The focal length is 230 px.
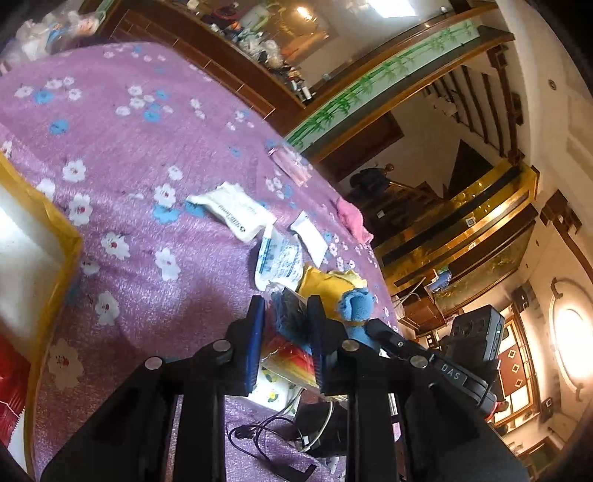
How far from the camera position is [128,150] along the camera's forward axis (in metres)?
0.16

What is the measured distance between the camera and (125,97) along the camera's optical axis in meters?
0.18

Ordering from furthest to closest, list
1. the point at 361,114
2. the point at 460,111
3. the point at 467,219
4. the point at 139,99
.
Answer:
1. the point at 460,111
2. the point at 467,219
3. the point at 361,114
4. the point at 139,99

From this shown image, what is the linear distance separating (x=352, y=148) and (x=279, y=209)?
4126 millimetres

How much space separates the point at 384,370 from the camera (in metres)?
0.06

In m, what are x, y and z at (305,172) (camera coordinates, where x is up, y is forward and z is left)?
(0.147, 0.463, -0.043)

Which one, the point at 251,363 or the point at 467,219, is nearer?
the point at 251,363

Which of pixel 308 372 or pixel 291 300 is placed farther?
pixel 291 300

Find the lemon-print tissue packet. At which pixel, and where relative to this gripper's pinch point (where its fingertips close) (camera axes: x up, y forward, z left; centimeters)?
(272,389), offset (-6.9, 0.9, 0.9)

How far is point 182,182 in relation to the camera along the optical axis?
0.21 metres

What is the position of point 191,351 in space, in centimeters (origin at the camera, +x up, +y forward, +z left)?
(-7.1, 12.9, 6.1)

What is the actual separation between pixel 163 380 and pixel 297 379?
71 mm

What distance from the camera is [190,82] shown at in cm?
33.5

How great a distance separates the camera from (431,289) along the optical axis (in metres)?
2.25

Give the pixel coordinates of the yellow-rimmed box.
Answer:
[55,267]

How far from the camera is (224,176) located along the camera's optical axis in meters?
0.27

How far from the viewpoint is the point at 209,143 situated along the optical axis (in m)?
0.29

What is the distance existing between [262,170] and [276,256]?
8.19 inches

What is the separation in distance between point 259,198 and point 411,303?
273.0 centimetres
